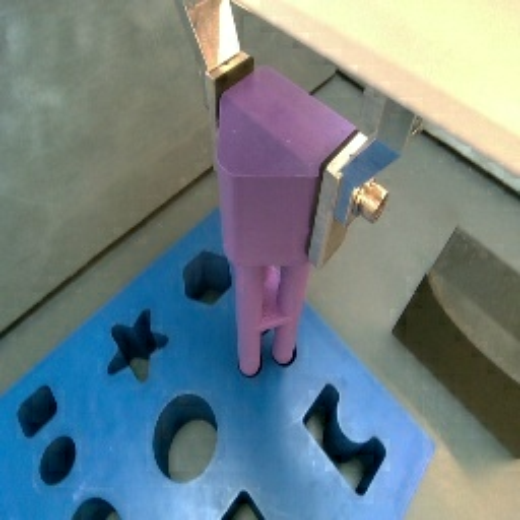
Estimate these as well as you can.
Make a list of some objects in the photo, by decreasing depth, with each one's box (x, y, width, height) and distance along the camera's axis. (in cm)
- dark gray block: [394, 230, 126, 227]; 30.6 cm
- blue shape sorting board: [0, 213, 433, 307]; 21.4 cm

